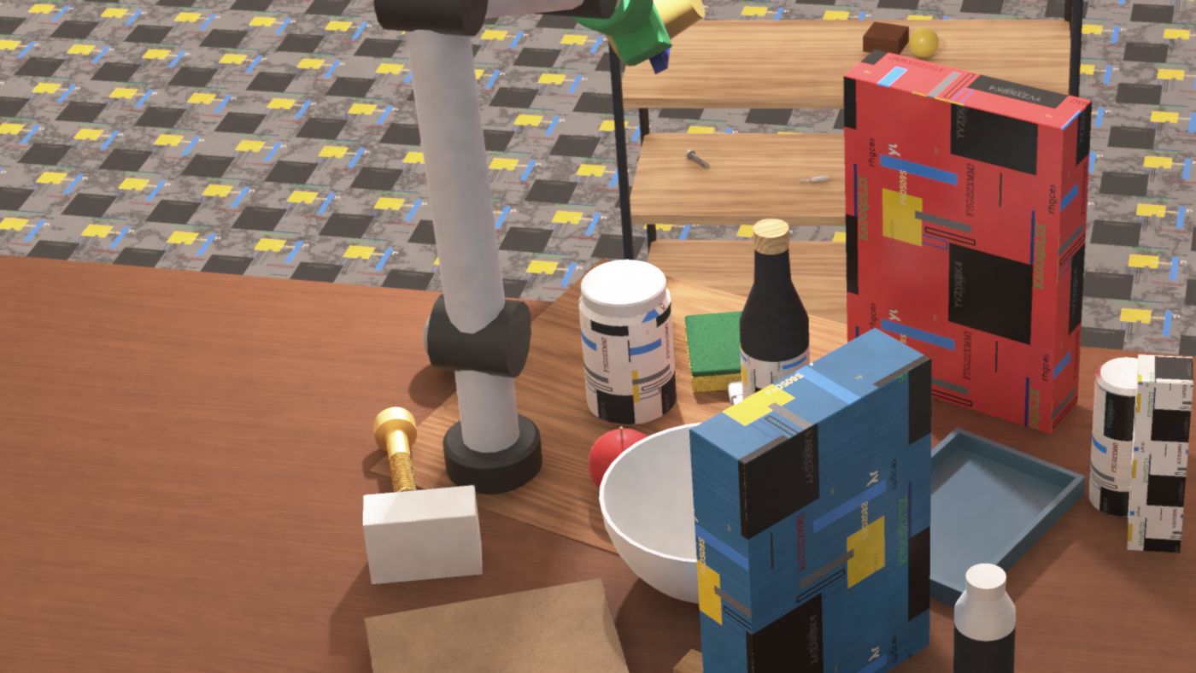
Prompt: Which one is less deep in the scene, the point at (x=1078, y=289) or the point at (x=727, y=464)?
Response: The point at (x=727, y=464)

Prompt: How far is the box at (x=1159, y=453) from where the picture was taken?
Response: 2.02 m

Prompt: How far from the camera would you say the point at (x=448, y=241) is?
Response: 2.07 m

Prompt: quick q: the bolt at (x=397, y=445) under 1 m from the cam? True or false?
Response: False

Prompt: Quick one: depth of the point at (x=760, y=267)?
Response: 2.11 m

